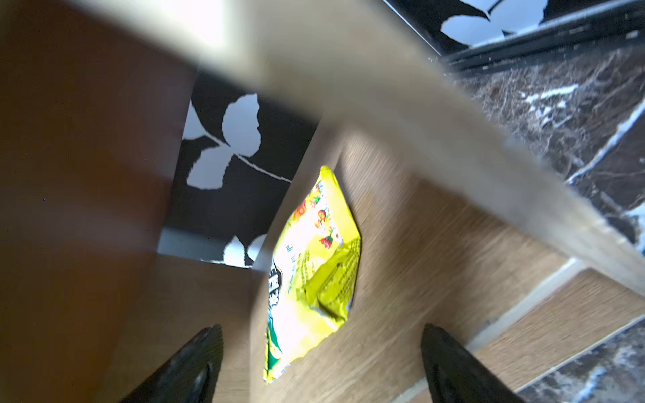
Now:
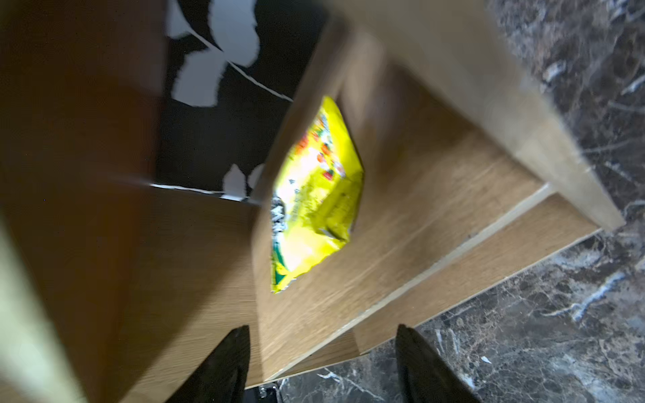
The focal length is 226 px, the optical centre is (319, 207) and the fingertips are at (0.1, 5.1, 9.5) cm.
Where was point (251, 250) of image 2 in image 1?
[250, 324]
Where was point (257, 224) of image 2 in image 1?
[258, 294]
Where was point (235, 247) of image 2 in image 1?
[234, 320]
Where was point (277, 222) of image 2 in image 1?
[273, 293]
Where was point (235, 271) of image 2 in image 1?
[230, 350]
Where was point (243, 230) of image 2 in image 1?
[244, 300]
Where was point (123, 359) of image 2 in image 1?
out of view
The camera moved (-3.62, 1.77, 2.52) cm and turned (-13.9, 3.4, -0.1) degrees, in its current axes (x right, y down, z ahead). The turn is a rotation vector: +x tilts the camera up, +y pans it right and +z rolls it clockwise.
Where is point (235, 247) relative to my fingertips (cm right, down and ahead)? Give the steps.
In image 1: (234, 320)
Lens distortion: small, but non-square pixels can throw off triangulation
Depth by eye ≈ 30.3 cm
Right of the camera ≈ -11.3 cm
Down from the camera ≈ 5.1 cm
From the fingertips = (right, down, depth) − fingertips = (-11.3, 5.1, 30.3) − (0.1, 5.1, 9.5) = (-11.4, 0.0, 20.8) cm
Would the fingertips close on that exact spot? no
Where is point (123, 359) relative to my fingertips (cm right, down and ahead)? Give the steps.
In image 1: out of view, so can't triangulate
Depth by eye ≈ 19.4 cm
Right of the camera ≈ -16.9 cm
Down from the camera ≈ 12.2 cm
From the fingertips = (right, down, depth) − fingertips = (-16.9, 12.2, 19.4) − (0.1, 5.1, 9.5) = (-17.0, 7.1, 9.9) cm
Would the fingertips close on that exact spot? no
